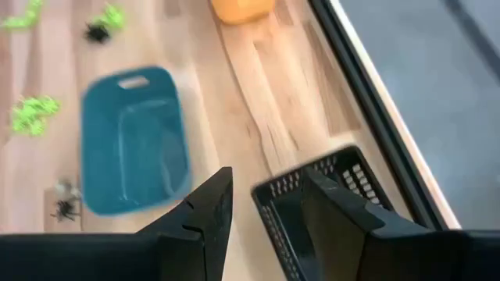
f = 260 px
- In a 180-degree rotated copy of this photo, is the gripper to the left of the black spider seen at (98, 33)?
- yes
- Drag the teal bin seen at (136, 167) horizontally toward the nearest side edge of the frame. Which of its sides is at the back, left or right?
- right
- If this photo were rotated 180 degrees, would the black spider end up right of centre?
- yes
